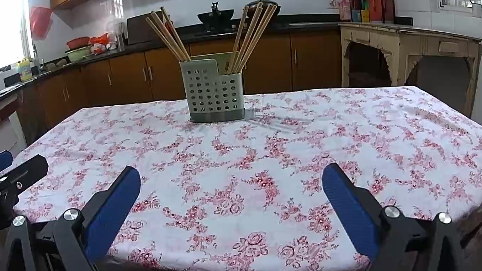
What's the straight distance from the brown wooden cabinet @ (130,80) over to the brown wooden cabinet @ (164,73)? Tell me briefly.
About 33.5 centimetres apart.
